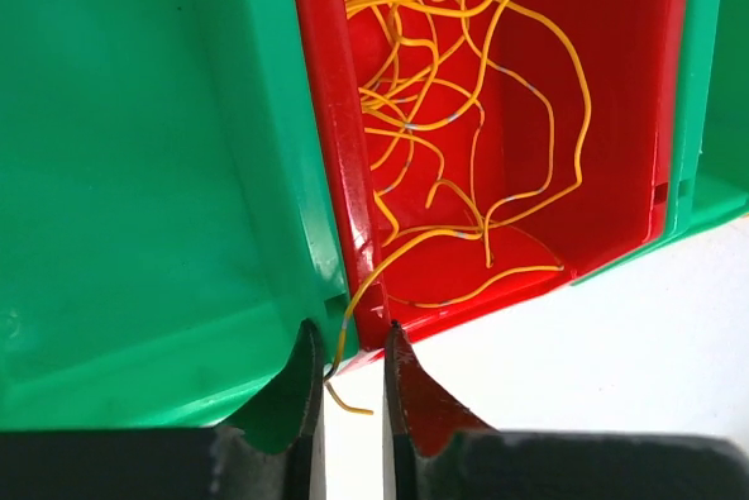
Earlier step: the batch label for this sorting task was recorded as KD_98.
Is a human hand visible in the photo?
No, none is visible.
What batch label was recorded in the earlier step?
The recorded batch label was KD_98.
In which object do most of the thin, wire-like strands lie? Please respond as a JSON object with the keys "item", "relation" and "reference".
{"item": "wire-like strands", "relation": "in", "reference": "red bin"}
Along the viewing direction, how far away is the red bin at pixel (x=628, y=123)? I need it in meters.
0.163 m.
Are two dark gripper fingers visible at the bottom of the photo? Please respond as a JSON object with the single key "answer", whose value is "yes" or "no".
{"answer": "yes"}
